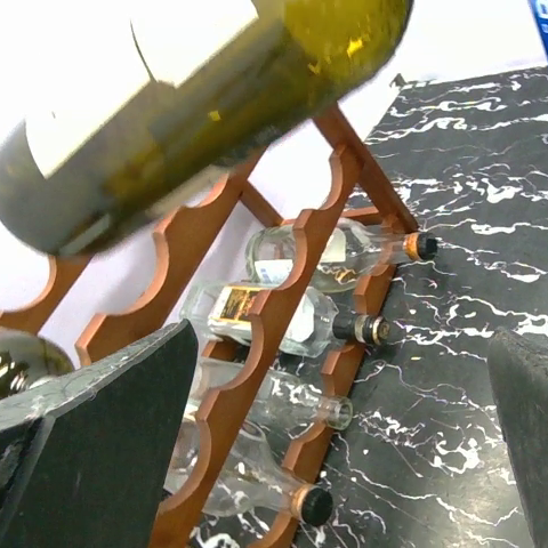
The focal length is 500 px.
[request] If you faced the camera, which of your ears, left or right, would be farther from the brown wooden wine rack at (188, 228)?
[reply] left
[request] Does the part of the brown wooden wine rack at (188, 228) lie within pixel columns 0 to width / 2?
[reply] yes
